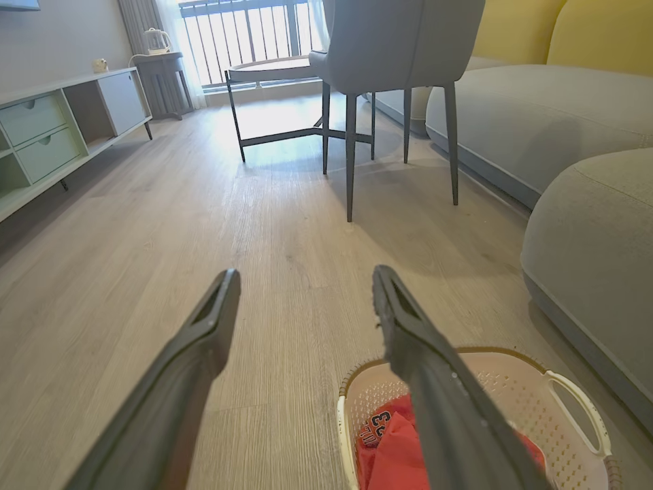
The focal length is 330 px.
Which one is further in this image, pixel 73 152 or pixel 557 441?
pixel 73 152

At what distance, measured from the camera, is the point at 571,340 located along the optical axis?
0.611 m

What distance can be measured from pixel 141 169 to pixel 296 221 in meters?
1.219

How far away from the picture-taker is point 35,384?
696 millimetres

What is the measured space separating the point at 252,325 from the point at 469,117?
117.2 centimetres

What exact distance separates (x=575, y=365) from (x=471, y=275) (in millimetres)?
303

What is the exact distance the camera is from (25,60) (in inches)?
69.13

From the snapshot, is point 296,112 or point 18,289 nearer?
point 18,289

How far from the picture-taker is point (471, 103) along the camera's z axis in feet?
4.316

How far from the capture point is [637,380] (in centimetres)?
47.3

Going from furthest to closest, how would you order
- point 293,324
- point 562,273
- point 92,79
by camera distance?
point 92,79
point 293,324
point 562,273

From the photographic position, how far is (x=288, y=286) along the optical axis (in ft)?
2.968

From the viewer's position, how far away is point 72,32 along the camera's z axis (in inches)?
86.35

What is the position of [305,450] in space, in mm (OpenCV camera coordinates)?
(-35, 335, 544)

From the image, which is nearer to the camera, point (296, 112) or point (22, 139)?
point (22, 139)

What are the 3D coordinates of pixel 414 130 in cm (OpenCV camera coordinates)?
(50.6, -66.3, 190.9)

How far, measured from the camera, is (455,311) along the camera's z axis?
30.80 inches

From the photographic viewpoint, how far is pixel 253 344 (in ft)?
2.450

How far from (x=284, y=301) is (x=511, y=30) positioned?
2.092 metres

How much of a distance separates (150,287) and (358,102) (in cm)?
227.0

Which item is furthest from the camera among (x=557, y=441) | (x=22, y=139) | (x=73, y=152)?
(x=73, y=152)

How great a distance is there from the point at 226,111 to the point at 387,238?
2.656 meters

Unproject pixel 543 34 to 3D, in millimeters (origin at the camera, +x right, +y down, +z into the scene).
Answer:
(1181, -1144, 1753)
